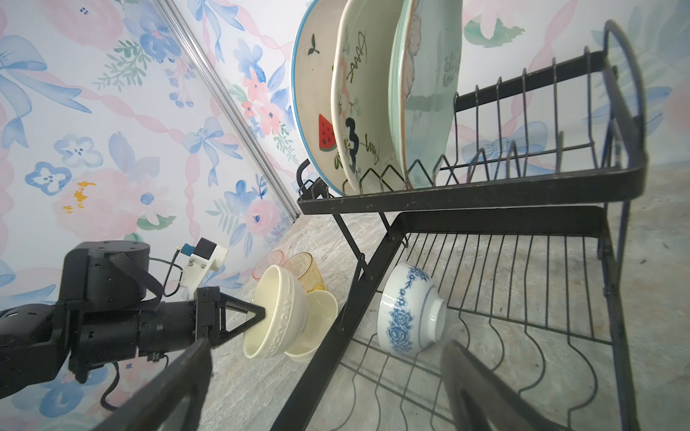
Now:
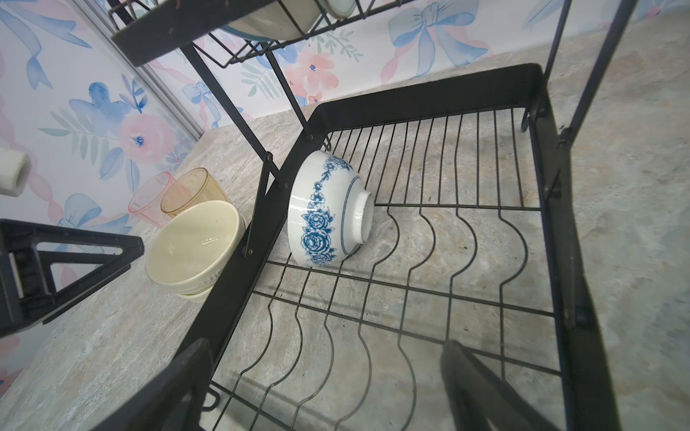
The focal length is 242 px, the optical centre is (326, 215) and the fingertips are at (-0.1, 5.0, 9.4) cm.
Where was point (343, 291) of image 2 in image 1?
[416, 381]
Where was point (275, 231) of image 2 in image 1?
[360, 314]
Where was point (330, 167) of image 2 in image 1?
[412, 278]
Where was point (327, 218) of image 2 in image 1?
[408, 318]
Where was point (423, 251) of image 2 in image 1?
[493, 360]
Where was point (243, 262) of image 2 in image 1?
[336, 337]
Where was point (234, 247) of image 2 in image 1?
[331, 324]
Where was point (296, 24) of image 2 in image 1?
[391, 189]
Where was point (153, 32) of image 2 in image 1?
[322, 207]
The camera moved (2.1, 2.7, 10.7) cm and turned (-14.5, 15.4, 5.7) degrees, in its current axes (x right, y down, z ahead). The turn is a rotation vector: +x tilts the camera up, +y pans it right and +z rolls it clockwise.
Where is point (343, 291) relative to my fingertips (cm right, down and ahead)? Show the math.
Match in image 1: (416, 381)
Lens distortion: small
Without the rotation = (416, 381) rotated by (14.5, -15.4, -5.7) degrees = (351, 291)
Disparity in x = 351 - 343 = 8 px, too small to triangulate
Depth ≈ 26.8 cm
Right of the camera ≈ 1.8 cm
Down from the camera ≈ 7.9 cm
From the fingertips = (right, down, depth) - fingertips = (1.8, 7.9, 26.8) - (-0.1, 5.0, 9.4) = (1.9, 2.9, 17.4) cm
Between the fingers? no
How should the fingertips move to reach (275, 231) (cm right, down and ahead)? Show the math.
Match in image 1: (360, 314)
Lens distortion: small
Without the rotation = (360, 314) rotated by (14.5, -15.4, -5.7) degrees = (300, 247)
Disparity in x = 300 - 275 = 25 px
Pixels from centre = 300 - 326 = -26 px
Depth = (focal length · move right - pixels from centre · move ahead) / disparity = (242 · 2.1 - (-26) · 10.7) / 25 = (508.2 - (-278.2)) / 25 = 786.4 / 25 = 31.5 cm
Right of the camera ≈ -6.6 cm
Down from the camera ≈ 1.9 cm
From the fingertips = (right, down, depth) - fingertips = (-6.6, 1.9, 31.5) - (-0.1, 5.0, 9.4) = (-6.5, -3.1, 22.1) cm
Between the fingers? no
